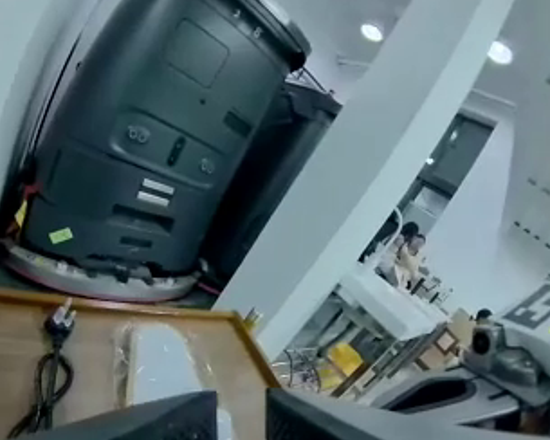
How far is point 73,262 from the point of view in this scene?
2.127 ft

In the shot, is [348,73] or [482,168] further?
[348,73]

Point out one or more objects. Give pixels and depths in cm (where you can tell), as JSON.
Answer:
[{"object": "slippers", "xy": [166, 363], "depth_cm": 26.5}, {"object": "black cable", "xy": [51, 363]}]

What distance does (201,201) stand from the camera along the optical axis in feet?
2.807

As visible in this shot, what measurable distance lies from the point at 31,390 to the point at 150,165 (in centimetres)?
61.9

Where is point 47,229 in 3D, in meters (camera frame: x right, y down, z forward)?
(-0.605, 0.006, 0.585)

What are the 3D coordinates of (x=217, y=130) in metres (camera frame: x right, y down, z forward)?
(-0.163, -0.263, 0.773)

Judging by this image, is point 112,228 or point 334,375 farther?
point 334,375

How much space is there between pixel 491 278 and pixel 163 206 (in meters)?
5.594

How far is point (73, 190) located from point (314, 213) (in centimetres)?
66.7

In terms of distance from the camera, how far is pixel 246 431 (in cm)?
26.8

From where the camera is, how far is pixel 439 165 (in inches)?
225.16

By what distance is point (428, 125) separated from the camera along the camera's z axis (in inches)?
29.11

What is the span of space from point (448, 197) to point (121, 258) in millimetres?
6221

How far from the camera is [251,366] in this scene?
38.4cm

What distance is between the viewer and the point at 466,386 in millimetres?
157

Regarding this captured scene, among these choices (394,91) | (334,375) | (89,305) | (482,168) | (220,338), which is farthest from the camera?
(482,168)

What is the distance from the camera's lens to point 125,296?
74.0 cm
